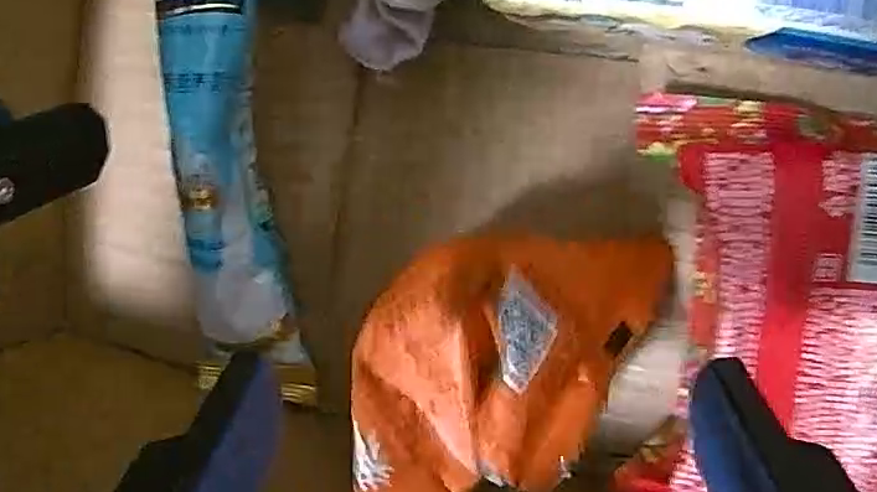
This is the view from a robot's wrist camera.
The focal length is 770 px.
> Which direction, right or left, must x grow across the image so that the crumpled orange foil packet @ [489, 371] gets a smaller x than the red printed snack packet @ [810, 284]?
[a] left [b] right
b
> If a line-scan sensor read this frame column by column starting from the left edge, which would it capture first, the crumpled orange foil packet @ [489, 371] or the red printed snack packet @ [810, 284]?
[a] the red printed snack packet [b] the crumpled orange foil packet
b
